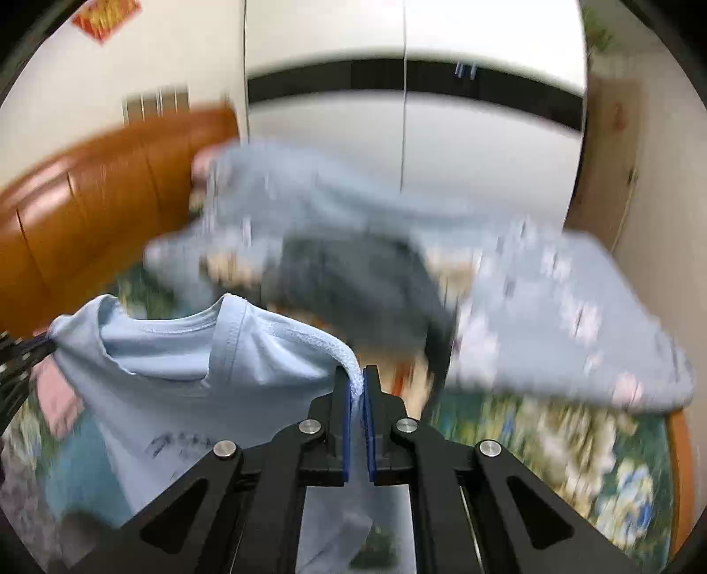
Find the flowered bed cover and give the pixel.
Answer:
(575, 446)

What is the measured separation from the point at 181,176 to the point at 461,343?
1.37 meters

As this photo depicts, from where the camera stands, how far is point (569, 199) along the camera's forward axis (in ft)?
3.73

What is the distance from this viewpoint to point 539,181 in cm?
116.7

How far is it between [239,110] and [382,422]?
206.1 cm

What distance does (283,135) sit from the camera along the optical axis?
4.970 ft

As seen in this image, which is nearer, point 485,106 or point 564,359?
point 564,359

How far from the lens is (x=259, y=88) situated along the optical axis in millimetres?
1341

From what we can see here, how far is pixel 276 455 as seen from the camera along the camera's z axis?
0.07 m

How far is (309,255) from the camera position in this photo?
450 mm

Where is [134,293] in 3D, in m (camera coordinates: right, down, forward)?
(-0.774, -0.034, 0.732)

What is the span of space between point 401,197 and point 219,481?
41.73 inches

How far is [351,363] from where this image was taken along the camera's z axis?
11.0 centimetres

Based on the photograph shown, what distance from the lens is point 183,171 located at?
102.4cm

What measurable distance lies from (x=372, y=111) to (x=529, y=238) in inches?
43.09

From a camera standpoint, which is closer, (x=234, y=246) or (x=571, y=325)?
(x=571, y=325)

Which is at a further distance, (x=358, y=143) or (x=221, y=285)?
(x=358, y=143)

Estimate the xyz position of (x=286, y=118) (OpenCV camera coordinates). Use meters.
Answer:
(-0.433, -1.207, 1.436)
